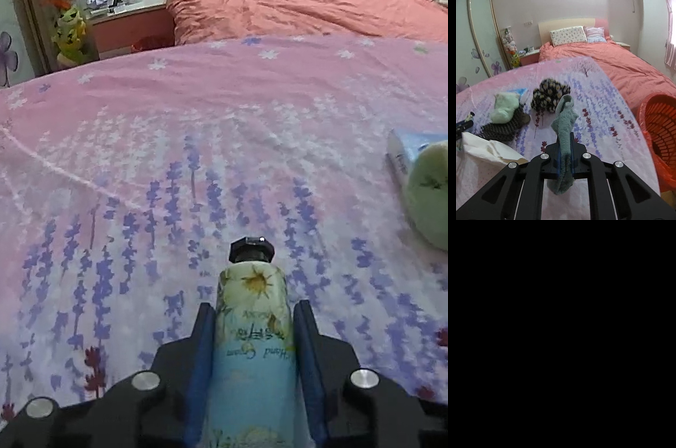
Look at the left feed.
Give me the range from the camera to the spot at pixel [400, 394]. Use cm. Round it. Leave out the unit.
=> 6
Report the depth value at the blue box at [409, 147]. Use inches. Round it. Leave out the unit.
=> 7
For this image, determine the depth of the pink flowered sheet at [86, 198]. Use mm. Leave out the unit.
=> 197
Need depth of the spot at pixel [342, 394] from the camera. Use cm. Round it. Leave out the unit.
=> 7
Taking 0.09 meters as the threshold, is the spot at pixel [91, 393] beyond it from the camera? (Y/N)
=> Y.
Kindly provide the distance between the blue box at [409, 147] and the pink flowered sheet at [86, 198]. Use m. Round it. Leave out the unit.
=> 0.19
